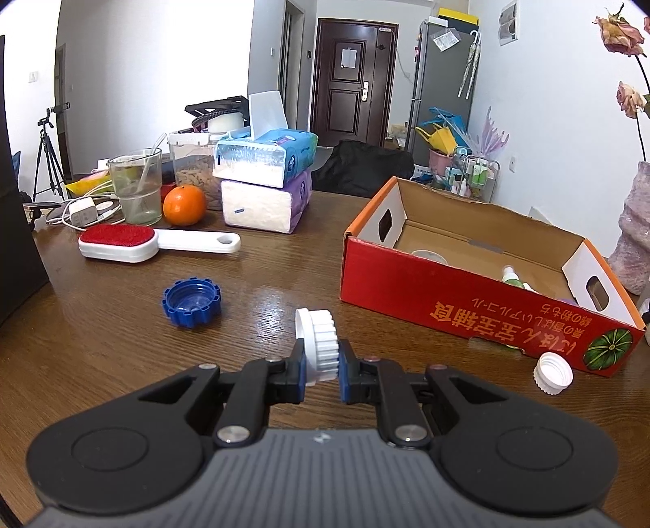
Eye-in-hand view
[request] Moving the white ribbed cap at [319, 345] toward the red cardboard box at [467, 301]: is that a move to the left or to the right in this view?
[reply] right
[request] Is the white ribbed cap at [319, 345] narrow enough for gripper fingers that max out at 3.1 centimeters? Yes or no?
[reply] Yes.
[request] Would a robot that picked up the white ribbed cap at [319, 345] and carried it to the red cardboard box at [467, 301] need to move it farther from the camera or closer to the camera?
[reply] farther
